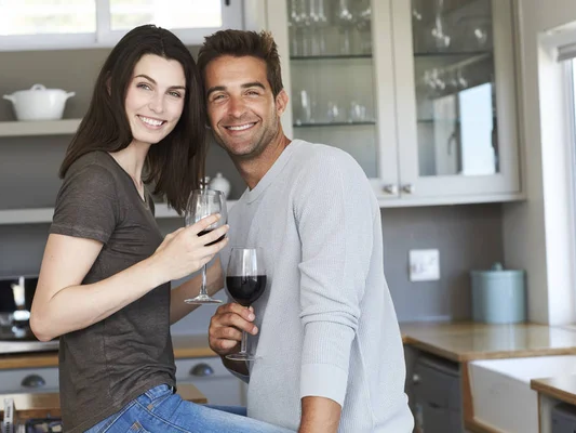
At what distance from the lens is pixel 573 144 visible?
11.8 feet

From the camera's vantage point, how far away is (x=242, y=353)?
181 centimetres

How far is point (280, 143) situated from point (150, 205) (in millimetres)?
320

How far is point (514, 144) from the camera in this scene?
3779 millimetres

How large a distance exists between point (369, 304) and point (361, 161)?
203 cm

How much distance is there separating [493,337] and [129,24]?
2039 millimetres

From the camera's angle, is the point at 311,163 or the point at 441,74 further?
the point at 441,74

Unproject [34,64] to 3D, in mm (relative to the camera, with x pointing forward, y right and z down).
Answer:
(3934, -1096, -656)

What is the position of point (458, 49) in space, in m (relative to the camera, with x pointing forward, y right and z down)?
(3.79, 0.71, -0.70)

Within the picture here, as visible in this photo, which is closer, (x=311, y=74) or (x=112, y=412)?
(x=112, y=412)

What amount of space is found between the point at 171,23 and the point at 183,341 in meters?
1.40

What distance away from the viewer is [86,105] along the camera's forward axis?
12.9ft

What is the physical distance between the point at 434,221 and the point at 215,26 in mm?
1319

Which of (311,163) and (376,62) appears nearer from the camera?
(311,163)

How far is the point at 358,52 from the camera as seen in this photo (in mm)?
3748

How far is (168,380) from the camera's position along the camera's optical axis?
5.61ft

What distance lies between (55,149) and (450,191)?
1.69 meters

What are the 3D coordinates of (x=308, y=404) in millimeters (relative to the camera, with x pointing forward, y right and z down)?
(1597, 36, 329)

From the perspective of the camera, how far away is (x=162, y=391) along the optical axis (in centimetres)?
168

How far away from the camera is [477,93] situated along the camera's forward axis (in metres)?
3.80

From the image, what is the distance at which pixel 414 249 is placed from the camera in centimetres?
414
